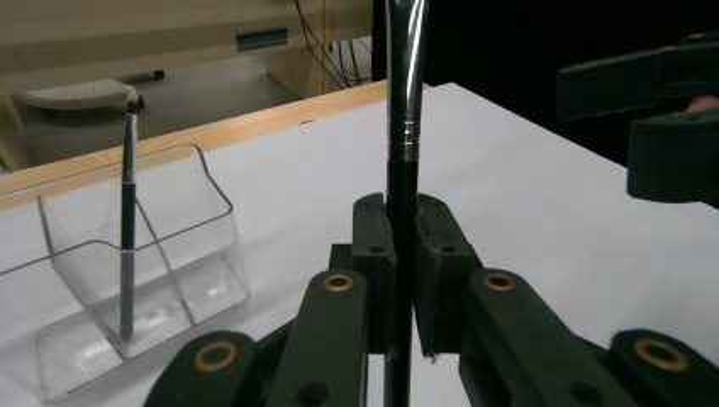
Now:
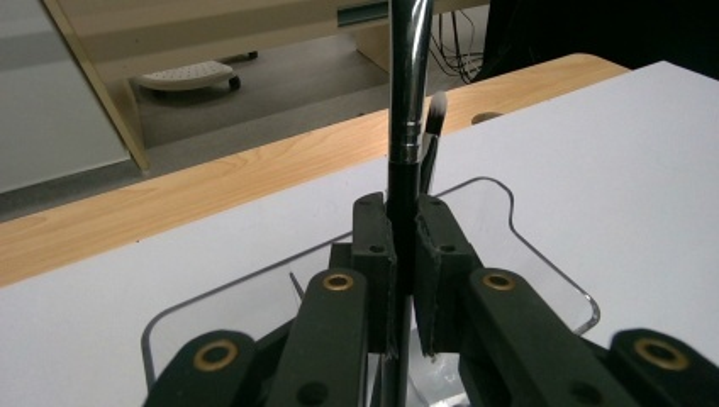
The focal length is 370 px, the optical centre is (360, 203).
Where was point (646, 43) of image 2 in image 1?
[494, 71]
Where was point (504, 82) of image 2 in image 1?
[334, 97]
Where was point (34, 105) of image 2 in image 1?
out of view
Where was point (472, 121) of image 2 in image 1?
[297, 127]
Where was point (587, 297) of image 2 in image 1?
[228, 206]
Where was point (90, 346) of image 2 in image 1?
out of view
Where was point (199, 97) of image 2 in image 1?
[97, 116]
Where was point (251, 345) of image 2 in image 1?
on the gripper
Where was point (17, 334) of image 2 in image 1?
out of view
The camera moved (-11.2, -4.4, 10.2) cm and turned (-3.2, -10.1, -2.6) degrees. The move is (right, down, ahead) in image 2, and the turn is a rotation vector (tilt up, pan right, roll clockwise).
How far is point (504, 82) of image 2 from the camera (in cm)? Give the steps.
Same point in image 1: (334, 97)
Lens distortion: small
Without the rotation = (334, 97) rotated by (3.2, 10.1, 2.6) degrees = (405, 74)
Parallax in x = 405 - 504 = -99 px
Pixels from centre = 405 - 360 = 45 px
Depth = (focal length * move right - pixels from centre * move ahead) / parallax = (370 * (-11.2) - 45 * 10.2) / (-99) = (-4144 - 459) / (-99) = -4603 / (-99) = 46.5 cm
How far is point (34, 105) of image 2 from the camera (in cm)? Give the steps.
Same point in image 1: out of view, so can't triangulate
Depth ≈ 100.5 cm
